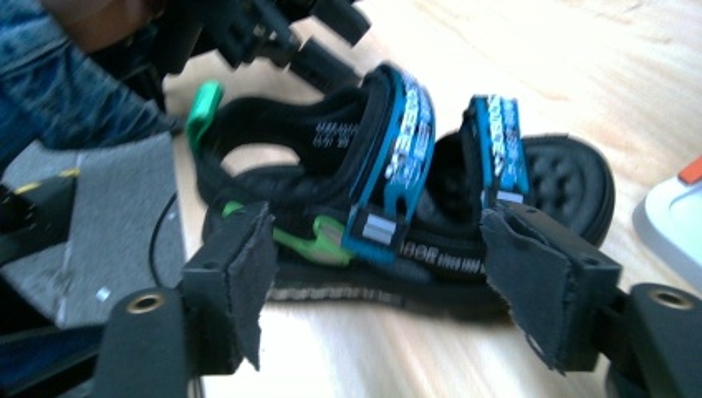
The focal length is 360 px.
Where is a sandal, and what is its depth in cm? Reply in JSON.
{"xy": [378, 201], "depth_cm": 12.0}
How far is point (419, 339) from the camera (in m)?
0.158
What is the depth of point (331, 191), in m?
0.124
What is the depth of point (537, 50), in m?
0.269
